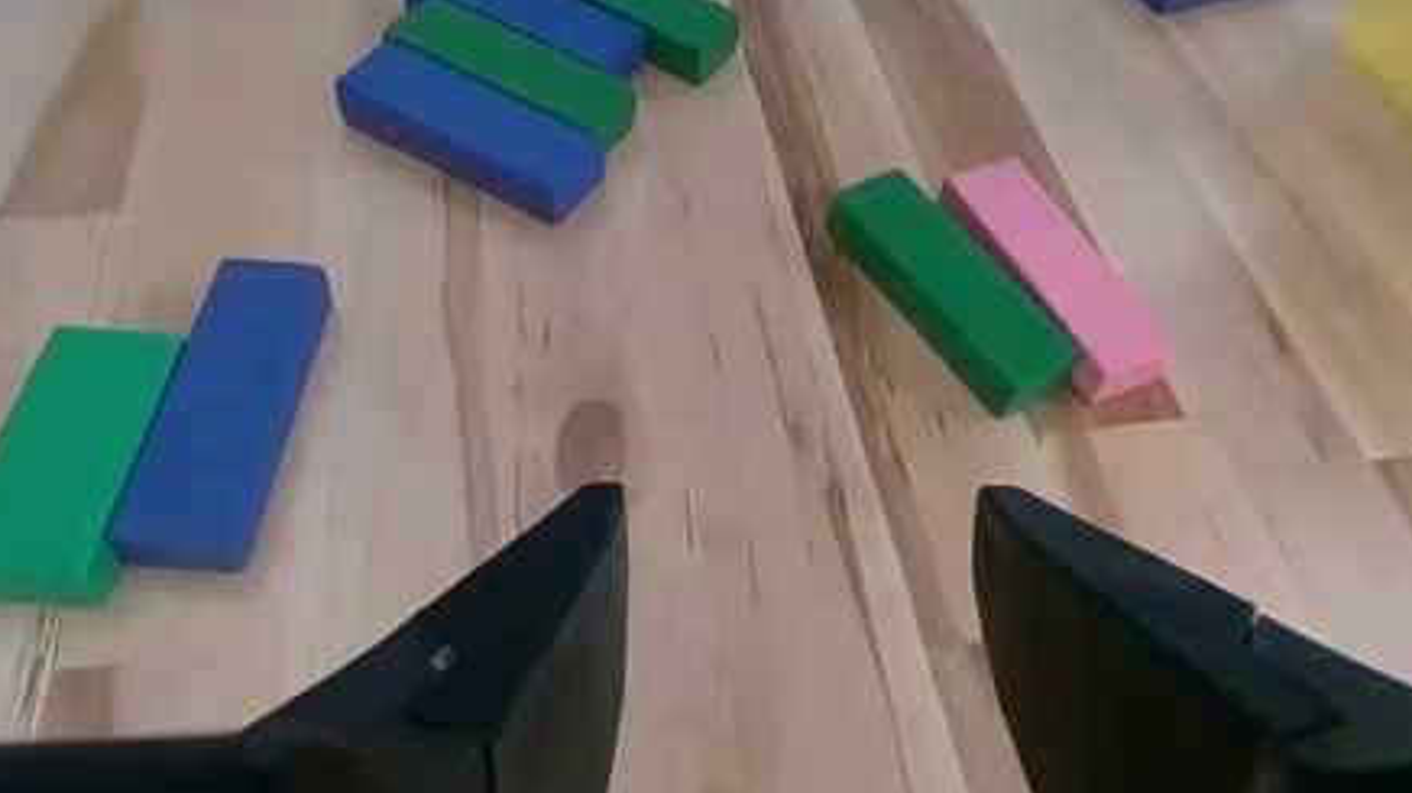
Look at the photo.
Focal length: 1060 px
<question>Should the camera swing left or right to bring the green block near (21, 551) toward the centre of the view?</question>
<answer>left</answer>
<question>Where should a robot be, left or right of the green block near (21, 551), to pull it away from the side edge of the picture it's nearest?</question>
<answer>right</answer>
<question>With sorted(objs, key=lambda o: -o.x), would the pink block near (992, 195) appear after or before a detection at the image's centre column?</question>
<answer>before</answer>
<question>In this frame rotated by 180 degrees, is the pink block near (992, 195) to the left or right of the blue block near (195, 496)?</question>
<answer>left</answer>
